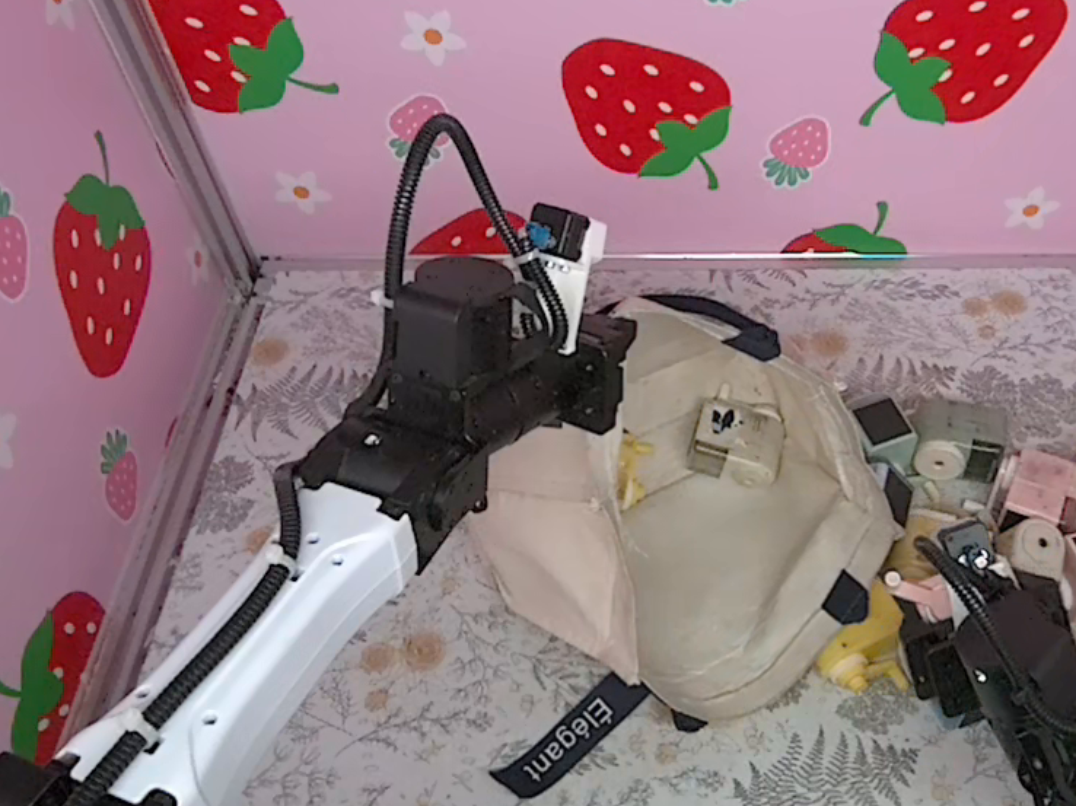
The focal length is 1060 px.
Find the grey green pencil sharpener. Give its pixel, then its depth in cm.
(961, 448), 100.6 cm
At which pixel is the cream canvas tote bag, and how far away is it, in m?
(696, 528), 1.036 m
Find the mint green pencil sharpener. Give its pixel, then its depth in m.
(887, 432), 0.995 m
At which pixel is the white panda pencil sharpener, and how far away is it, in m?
(734, 440), 1.013 m
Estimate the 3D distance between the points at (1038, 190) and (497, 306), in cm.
80.1
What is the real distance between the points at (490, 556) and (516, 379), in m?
0.299
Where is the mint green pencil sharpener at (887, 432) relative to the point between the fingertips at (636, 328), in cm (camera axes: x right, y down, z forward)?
22.4, 9.0, 20.1
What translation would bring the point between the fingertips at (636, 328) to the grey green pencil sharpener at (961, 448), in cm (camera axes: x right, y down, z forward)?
29.6, 10.6, 21.2
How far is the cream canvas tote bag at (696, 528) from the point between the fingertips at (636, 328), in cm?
30.8
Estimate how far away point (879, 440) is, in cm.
98.9
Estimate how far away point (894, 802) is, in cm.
85.8
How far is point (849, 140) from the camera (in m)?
1.153
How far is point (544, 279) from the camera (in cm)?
66.3
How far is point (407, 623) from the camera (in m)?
0.956
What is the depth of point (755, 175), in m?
1.190
